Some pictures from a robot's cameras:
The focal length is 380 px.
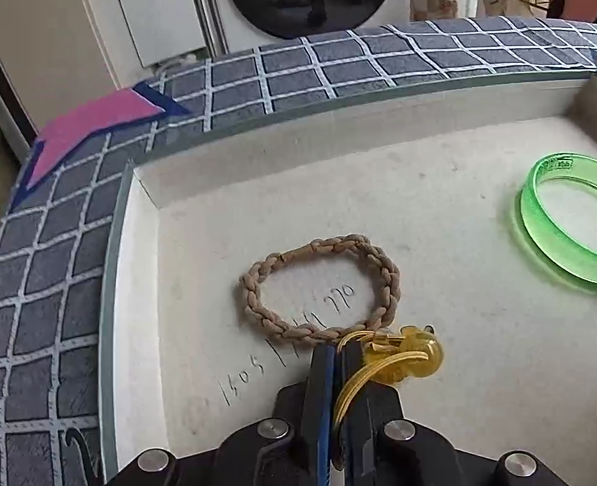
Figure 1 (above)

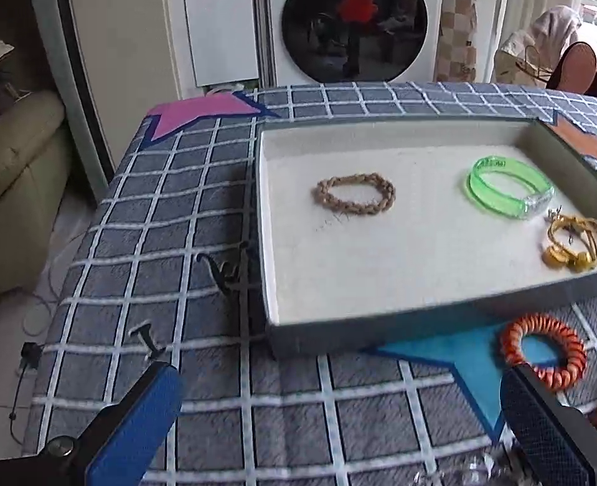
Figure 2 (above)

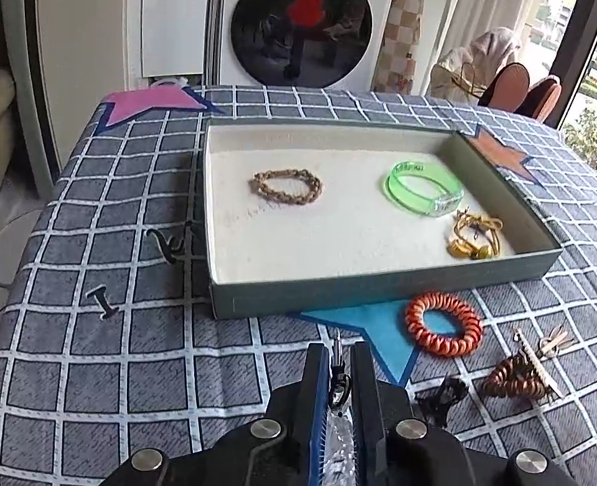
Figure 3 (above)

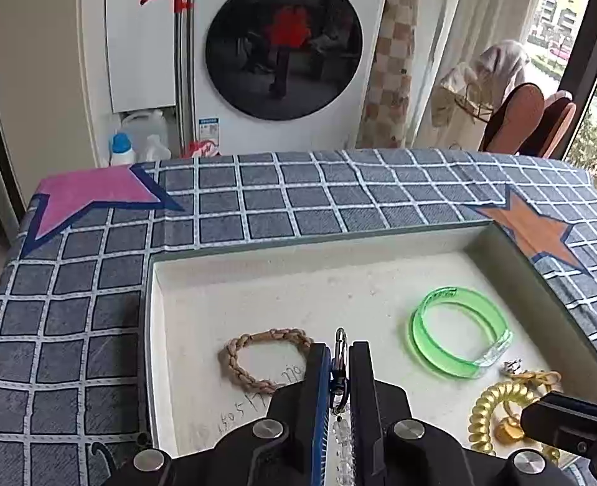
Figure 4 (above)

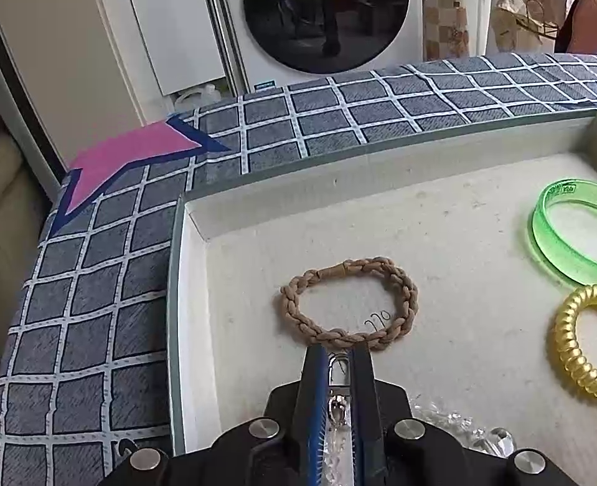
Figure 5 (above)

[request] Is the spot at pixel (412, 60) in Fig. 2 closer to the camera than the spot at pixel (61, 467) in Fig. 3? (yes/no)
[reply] no
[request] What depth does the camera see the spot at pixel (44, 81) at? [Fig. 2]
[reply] 0.890 m
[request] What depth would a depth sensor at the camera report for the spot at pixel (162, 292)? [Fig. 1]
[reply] 0.163 m
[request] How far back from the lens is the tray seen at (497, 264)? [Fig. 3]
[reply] 0.262 m
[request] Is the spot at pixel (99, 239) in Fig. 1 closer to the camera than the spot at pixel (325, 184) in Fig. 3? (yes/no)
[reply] yes
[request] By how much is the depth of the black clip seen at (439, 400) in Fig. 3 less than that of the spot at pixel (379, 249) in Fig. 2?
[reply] 0.058 m
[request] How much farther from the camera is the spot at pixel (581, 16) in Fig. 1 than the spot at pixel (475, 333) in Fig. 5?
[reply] 0.395 m
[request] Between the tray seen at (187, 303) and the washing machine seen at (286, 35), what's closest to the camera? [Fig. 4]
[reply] the tray
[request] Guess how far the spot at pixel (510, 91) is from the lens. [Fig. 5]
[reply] 0.293 m
